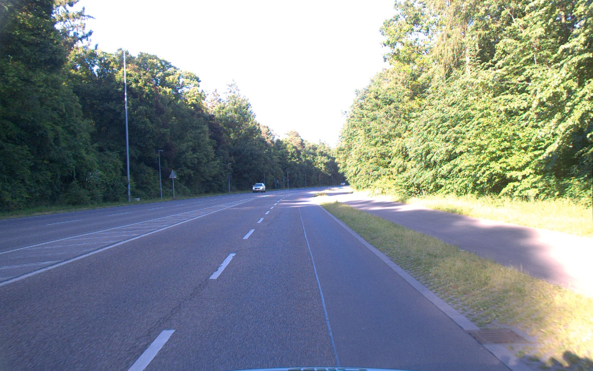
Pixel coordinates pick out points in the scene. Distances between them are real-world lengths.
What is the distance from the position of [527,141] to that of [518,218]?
16.8ft

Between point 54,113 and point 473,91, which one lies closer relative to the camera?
point 473,91

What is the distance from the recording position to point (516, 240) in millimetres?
12932

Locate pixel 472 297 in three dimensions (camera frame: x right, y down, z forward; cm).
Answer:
(238, 153, 694)

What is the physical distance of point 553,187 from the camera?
1912cm

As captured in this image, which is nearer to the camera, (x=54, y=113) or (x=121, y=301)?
(x=121, y=301)

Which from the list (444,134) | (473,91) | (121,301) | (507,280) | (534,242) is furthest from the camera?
(444,134)

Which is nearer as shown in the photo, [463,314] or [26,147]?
[463,314]

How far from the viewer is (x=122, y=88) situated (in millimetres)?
49955

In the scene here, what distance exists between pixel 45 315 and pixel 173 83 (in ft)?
217

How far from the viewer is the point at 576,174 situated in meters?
20.0

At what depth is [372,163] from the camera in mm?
52694

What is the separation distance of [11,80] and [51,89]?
3484 mm

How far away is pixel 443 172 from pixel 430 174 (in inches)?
29.8

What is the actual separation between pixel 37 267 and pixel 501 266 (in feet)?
28.6

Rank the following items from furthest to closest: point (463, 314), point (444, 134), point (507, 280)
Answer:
point (444, 134) > point (507, 280) > point (463, 314)

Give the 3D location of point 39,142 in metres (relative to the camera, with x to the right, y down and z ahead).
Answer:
(-18.38, -2.70, 34.95)

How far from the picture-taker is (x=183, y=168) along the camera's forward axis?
66.8 meters

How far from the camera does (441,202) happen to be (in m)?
26.8

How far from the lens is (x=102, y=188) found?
42.8 metres

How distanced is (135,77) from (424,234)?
4281cm

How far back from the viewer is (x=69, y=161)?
36.5m

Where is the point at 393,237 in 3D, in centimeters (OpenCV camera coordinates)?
(261, 149, 1417)
